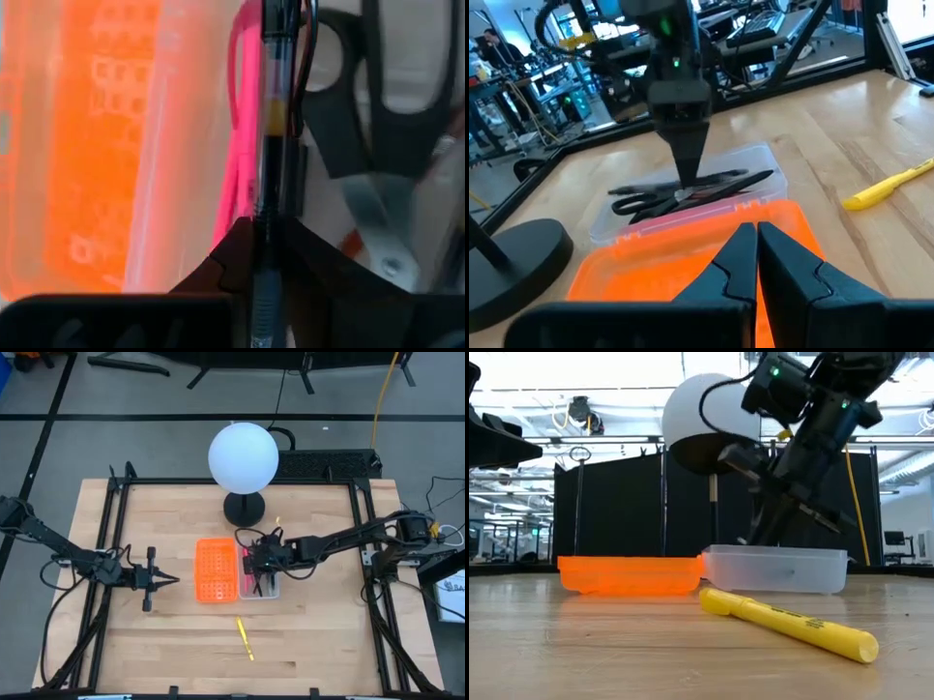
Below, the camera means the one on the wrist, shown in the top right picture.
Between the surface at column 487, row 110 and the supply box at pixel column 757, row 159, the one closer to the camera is the supply box at pixel column 757, row 159.
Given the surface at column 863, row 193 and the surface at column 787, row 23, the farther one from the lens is the surface at column 787, row 23.
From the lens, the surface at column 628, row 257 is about 329 millimetres away.
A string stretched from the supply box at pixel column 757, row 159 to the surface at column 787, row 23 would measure 865 millimetres.
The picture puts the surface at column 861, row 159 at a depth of 379 millimetres.
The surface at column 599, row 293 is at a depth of 308 millimetres.
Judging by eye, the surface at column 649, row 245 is 325 millimetres from the camera.
